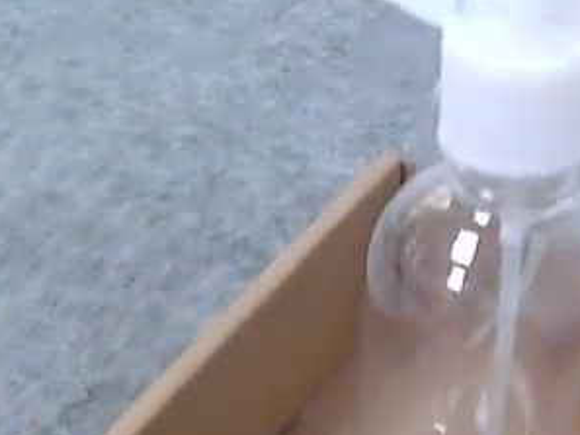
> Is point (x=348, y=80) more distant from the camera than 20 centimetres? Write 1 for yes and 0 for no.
1
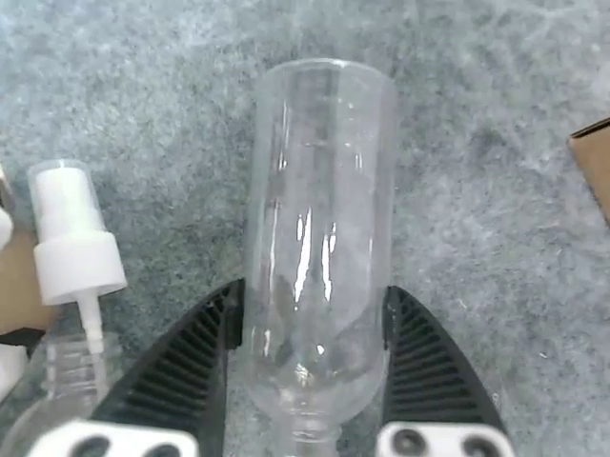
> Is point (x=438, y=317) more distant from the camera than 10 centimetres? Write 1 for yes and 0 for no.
1
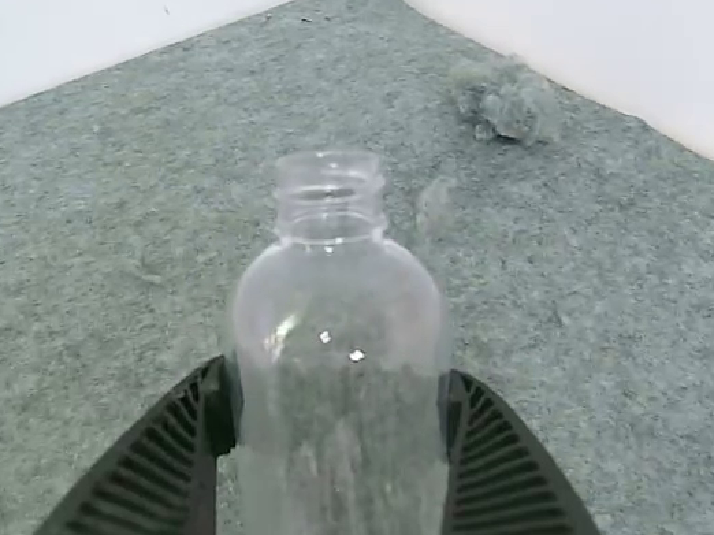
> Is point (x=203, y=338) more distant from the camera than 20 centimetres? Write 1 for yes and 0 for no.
1
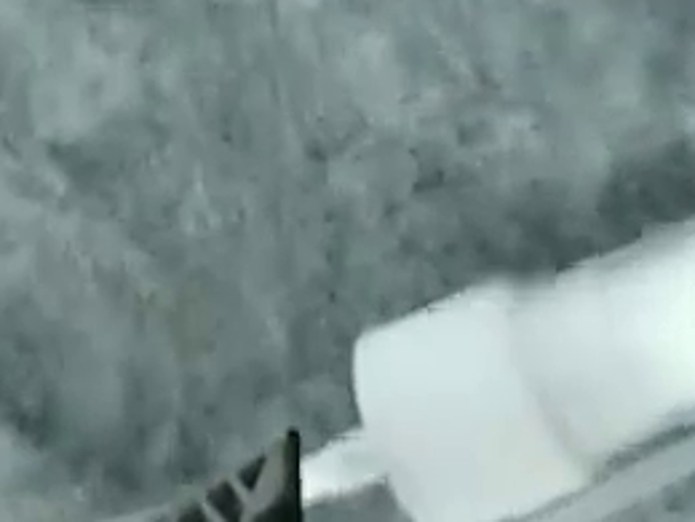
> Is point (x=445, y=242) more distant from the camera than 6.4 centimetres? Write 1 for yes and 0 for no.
1
